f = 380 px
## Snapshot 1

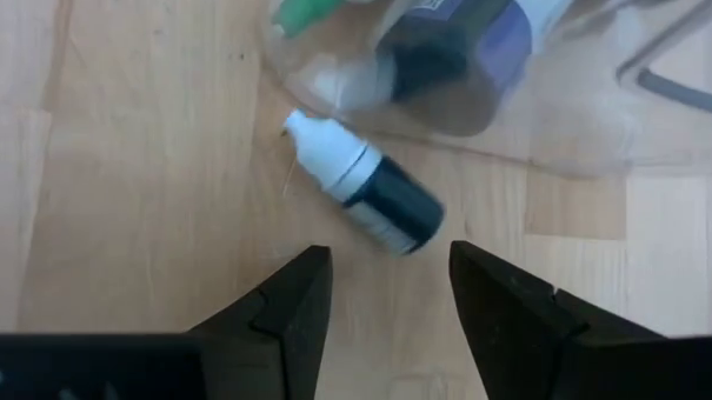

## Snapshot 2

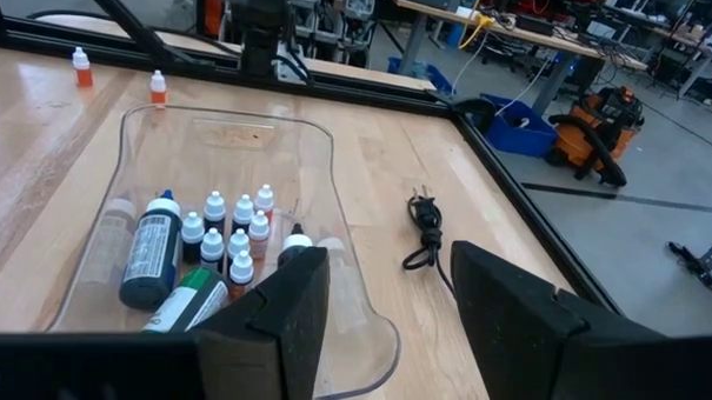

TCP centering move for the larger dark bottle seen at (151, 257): left: 16.0 cm, then down: 8.7 cm
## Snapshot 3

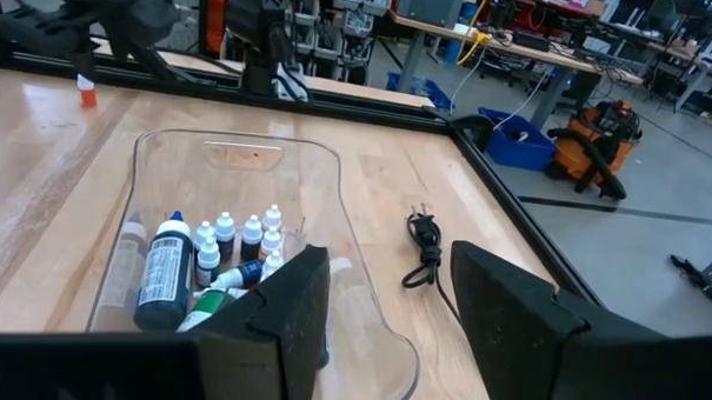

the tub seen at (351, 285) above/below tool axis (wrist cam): down: 15.6 cm
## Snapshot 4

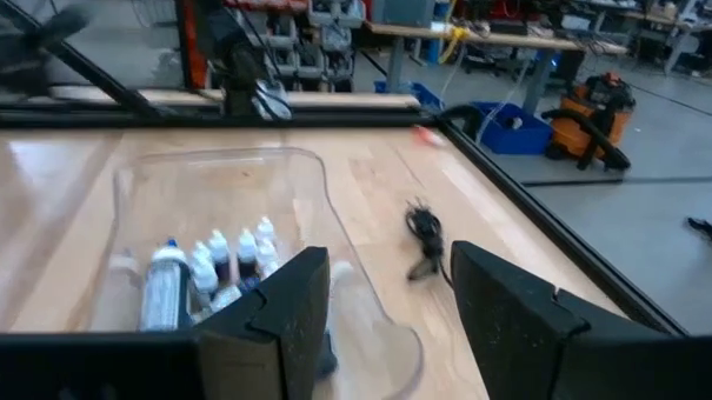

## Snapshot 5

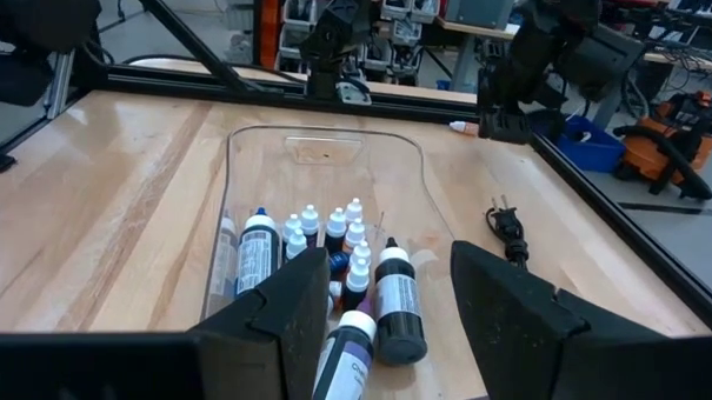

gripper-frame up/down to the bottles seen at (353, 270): down: 10.1 cm
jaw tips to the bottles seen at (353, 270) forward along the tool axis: 15.4 cm
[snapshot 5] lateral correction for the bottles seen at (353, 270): left
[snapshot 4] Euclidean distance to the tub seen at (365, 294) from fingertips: 25.5 cm
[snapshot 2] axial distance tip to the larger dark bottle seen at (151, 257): 14.8 cm
